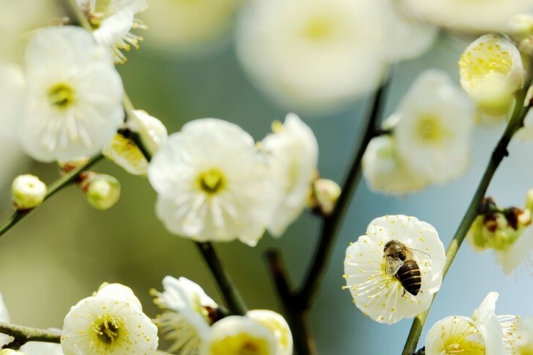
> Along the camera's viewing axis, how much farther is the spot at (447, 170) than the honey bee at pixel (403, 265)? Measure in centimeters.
5cm
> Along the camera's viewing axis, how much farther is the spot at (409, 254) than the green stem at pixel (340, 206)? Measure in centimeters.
5cm
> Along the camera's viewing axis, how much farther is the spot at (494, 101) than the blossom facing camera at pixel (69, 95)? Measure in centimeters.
6cm
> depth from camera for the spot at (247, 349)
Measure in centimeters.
23cm
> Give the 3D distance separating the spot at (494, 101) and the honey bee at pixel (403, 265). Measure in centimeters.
7cm
